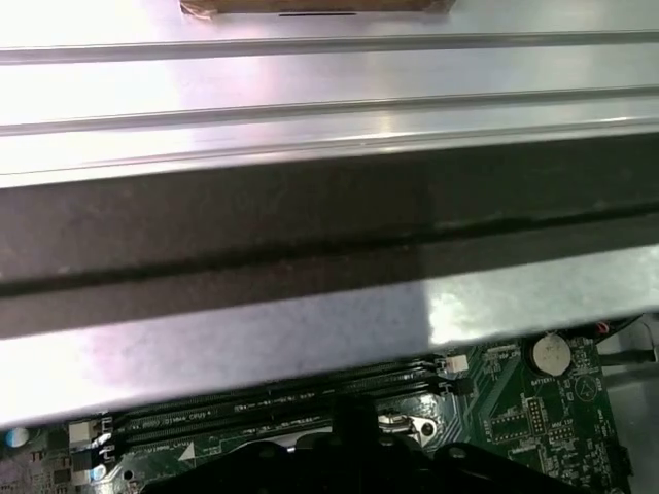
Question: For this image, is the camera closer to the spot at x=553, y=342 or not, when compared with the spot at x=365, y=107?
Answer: yes

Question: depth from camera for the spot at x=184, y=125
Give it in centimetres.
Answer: 21.3 cm

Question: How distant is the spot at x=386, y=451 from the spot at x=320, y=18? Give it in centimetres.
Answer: 22.8 cm

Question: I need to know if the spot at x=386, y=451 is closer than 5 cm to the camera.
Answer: no

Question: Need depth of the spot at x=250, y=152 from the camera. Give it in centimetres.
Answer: 21.8 cm

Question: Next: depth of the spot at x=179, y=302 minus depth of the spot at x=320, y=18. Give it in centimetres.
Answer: -20.1 cm

